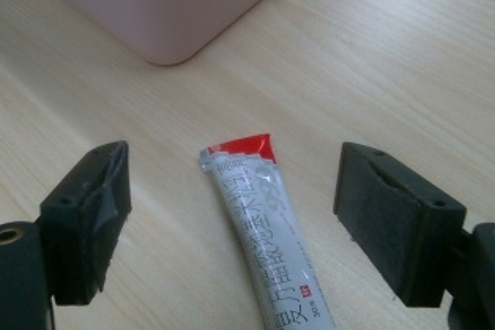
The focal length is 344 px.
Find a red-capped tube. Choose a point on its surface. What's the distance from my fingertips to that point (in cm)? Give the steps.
Where the fingertips would meet: at (228, 160), depth ≈ 11.2 cm
Red-capped tube: at (262, 212), depth ≈ 13.4 cm
Ahead = object depth - fingertip depth = 13.4 - 11.2 = 2.2 cm
Right of the fingertips ≈ 1.5 cm
Down from the fingertips ≈ 2.2 cm
Distance = √(ahead² + right² + down²) = √(2.2² + 1.5² + 2.2²) = 3.5 cm
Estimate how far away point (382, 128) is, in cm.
17.1
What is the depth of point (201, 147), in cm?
16.6
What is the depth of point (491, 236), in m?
0.06
